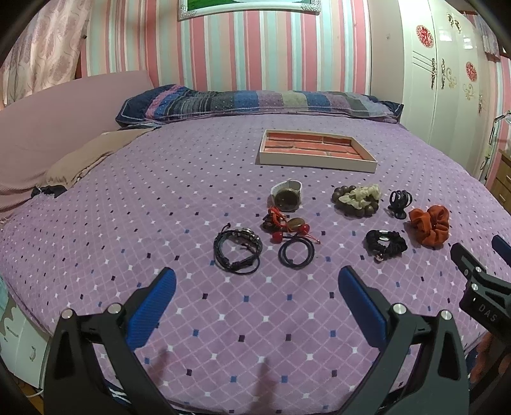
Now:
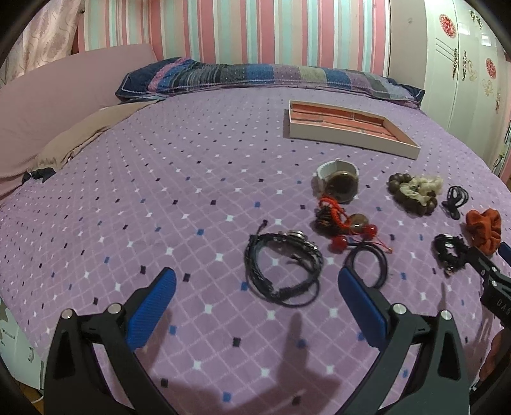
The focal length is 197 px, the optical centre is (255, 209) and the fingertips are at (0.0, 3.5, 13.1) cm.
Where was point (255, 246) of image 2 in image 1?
[221, 239]
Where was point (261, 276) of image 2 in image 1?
[222, 256]
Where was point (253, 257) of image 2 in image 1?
[219, 245]
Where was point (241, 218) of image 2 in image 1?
[214, 223]
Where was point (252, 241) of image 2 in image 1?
[219, 236]
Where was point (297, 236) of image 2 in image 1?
[246, 231]
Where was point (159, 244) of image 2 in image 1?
[160, 239]
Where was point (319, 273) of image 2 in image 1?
[259, 254]
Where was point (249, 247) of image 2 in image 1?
[217, 239]
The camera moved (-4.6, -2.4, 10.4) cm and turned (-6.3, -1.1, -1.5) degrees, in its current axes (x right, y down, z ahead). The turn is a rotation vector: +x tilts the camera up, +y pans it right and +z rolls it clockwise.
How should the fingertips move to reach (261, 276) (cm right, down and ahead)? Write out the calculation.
In image 1: (222, 256)
Lens distortion: small
Without the rotation = (222, 256) rotated by (6.3, 1.1, 1.5) degrees = (226, 233)
Shift in y = 233 - 276 = -43 px
Pixels from centre = 233 - 209 = 24 px
Depth = (focal length · move down - pixels from centre · move ahead) / shift = (197 · (-2.4) - 24 · 10.4) / (-43) = (-472.8 - 249.6) / (-43) = -722.4 / (-43) = 16.8 cm
Right of the camera ≈ 0.5 cm
Down from the camera ≈ 6.0 cm
From the fingertips = (right, down, depth) - fingertips = (0.5, 6.0, 16.8) - (0.0, 3.5, 13.1) = (0.5, 2.5, 3.7) cm
Between the fingers? no
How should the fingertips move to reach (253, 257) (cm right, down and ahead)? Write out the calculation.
In image 1: (219, 245)
Lens distortion: small
Without the rotation = (219, 245) rotated by (6.3, 1.1, 1.5) degrees = (223, 222)
Shift in y = 222 - 257 = -35 px
Pixels from centre = 222 - 209 = 13 px
Depth = (focal length · move down - pixels from centre · move ahead) / shift = (197 · (-2.4) - 13 · 10.4) / (-35) = (-472.8 - 135.2) / (-35) = -608 / (-35) = 17.4 cm
Right of the camera = (x - centre x) · depth / focal length = (253 - 255) · 17.4 / 197 = -0.2 cm
Down from the camera = (y - centre y) · depth / focal length = (257 - 209) · 17.4 / 197 = 4.2 cm
From the fingertips = (right, down, depth) - fingertips = (-0.2, 4.2, 17.4) - (0.0, 3.5, 13.1) = (-0.2, 0.7, 4.3) cm
Between the fingers? no
